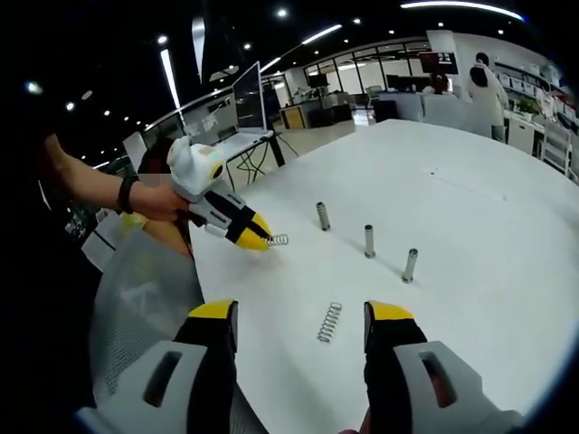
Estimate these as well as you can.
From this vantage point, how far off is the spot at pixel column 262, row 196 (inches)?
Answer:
From where the picture was taken, the spot at pixel column 262, row 196 is about 21.7 inches away.
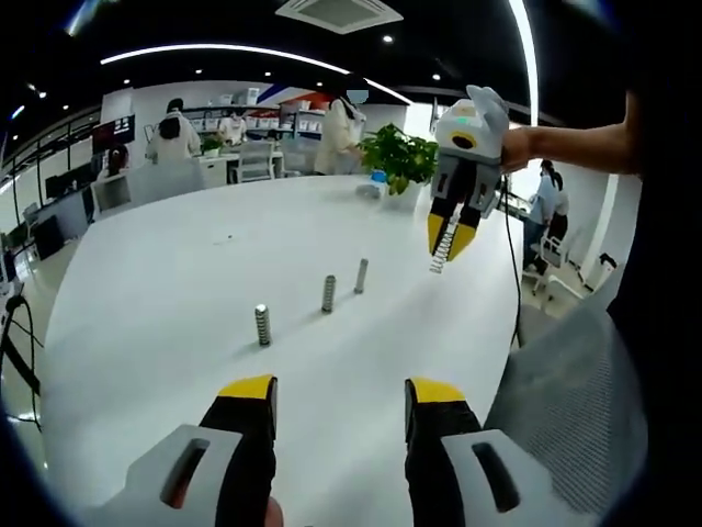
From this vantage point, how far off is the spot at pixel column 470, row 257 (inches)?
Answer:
From where the picture was taken, the spot at pixel column 470, row 257 is about 23.0 inches away.
